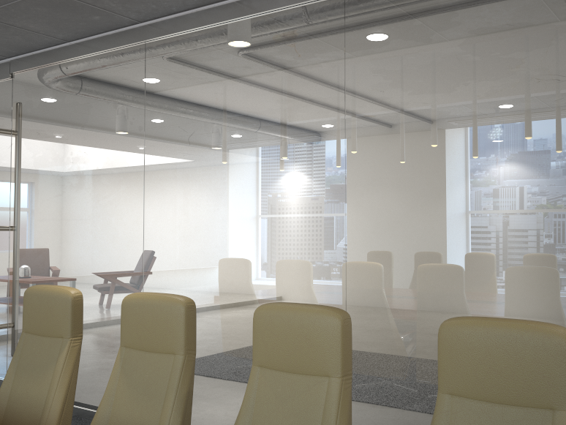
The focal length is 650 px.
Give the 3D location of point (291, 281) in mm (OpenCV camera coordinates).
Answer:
(62, 496, 4688)

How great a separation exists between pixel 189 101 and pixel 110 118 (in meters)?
0.99

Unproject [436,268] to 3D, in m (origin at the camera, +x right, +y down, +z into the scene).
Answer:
(0.96, 0.35, 4.05)

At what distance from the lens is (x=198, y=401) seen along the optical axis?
17.0ft

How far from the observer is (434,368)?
13.3 feet

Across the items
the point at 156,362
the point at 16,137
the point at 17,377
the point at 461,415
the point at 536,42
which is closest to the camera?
the point at 461,415

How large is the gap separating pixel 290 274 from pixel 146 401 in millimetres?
1954

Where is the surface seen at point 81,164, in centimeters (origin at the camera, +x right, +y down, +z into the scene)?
(-189, -45, 611)

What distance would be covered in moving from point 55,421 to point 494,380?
2.15m

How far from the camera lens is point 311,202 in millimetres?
4604

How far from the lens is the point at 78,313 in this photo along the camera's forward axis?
3.36 m

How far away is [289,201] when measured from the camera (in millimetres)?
4718

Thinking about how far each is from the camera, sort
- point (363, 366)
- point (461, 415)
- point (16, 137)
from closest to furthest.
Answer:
point (461, 415) → point (363, 366) → point (16, 137)

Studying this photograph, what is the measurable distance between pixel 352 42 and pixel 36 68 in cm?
367

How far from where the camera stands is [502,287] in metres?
3.81

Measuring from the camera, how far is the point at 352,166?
174 inches

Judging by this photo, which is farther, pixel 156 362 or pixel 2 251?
pixel 2 251

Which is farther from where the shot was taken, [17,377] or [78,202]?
[78,202]

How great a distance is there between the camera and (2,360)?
6.77 metres

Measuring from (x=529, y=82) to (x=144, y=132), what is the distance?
3.24 meters

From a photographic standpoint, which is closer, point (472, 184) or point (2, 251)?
point (472, 184)

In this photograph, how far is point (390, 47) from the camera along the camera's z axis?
4271mm

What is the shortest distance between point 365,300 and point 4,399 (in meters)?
2.23
